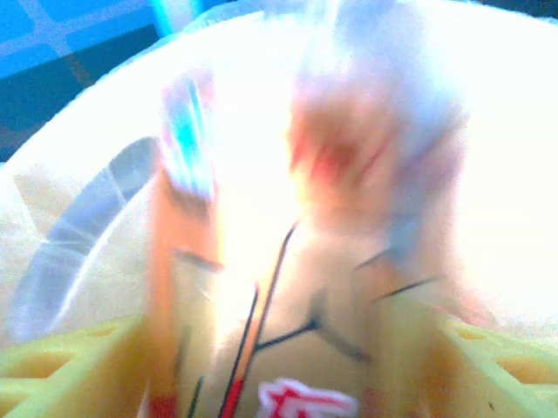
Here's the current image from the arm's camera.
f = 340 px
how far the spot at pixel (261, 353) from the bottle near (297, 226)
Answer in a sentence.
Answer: The estimated distance from the bottle near (297, 226) to the spot at pixel (261, 353) is 1.8 inches.
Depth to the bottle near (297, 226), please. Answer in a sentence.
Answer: Relative to the camera, the bottle near (297, 226) sits at a depth of 5.0 inches.
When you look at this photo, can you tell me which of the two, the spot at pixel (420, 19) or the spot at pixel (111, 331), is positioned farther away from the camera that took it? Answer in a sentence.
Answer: As for the spot at pixel (420, 19) and the spot at pixel (111, 331), the farther away is the spot at pixel (420, 19).
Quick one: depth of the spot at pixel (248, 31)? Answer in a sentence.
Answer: The range from the camera to the spot at pixel (248, 31) is 4.8 inches.
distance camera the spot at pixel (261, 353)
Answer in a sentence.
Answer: In camera coordinates, the spot at pixel (261, 353) has a depth of 4.3 inches.
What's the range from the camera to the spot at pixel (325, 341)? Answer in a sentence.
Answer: Relative to the camera, the spot at pixel (325, 341) sits at a depth of 4.3 inches.
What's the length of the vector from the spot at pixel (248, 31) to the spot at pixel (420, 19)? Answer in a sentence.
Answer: The spot at pixel (420, 19) lies at a distance from the spot at pixel (248, 31) of about 2.6 inches.
